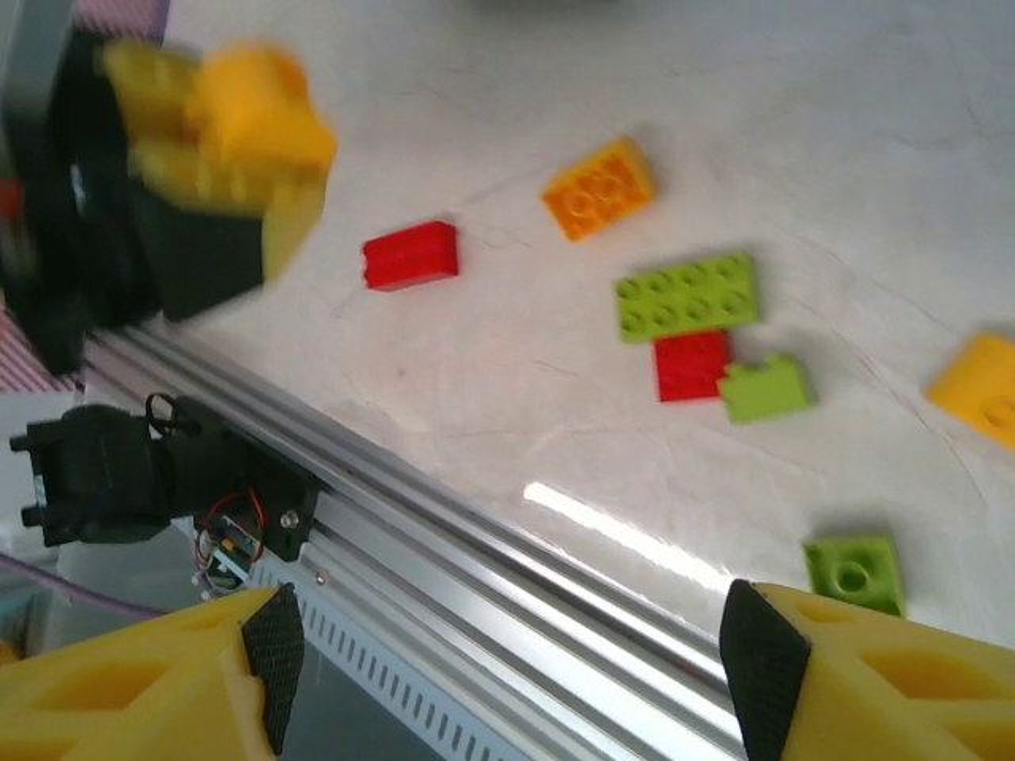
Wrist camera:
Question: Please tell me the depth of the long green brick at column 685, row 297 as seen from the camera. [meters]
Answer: Its depth is about 0.286 m.

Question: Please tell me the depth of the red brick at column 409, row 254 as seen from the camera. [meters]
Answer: Its depth is about 0.383 m.

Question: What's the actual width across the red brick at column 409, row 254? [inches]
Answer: I'd put it at 1.4 in.

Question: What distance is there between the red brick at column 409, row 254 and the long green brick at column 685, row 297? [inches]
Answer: roughly 6.9 in

